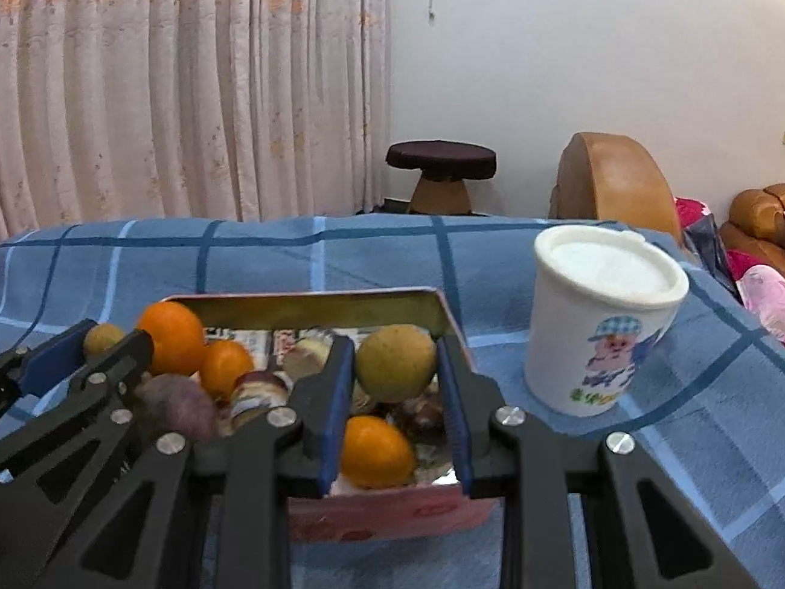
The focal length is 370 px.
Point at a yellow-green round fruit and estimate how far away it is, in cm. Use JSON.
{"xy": [395, 359], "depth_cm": 10.8}
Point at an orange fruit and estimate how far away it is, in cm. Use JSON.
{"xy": [378, 458], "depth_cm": 15.0}
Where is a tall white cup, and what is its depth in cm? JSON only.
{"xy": [609, 292], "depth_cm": 15.2}
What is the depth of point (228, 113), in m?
1.281
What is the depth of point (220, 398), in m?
0.191
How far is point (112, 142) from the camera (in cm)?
91.0
